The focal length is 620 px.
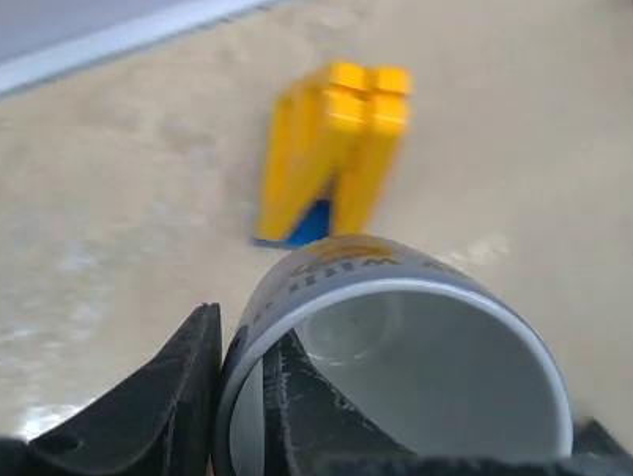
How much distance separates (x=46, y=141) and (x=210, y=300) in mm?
154

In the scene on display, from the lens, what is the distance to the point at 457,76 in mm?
447

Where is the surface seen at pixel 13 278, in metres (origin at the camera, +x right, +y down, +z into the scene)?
(-0.192, 0.026, 0.377)

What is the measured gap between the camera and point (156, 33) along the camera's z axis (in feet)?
1.401

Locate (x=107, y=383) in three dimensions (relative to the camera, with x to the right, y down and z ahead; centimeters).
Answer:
(-12.9, 9.0, 37.3)

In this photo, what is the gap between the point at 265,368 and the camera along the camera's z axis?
105 mm

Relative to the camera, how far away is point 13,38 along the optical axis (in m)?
0.403

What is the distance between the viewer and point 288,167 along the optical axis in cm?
33.3

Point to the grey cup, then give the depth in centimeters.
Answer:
(432,380), 16.0 centimeters

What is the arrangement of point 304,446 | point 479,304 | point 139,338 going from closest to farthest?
point 304,446, point 479,304, point 139,338

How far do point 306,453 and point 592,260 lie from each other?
16.13 inches

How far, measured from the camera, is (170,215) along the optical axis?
1.308 ft

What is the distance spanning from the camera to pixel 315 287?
0.384 ft

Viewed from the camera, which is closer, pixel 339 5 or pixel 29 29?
pixel 29 29

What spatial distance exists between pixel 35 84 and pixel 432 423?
36.7 centimetres

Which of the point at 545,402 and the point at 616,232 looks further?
the point at 616,232

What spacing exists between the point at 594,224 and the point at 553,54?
0.130 meters

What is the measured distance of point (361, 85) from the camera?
0.279 m
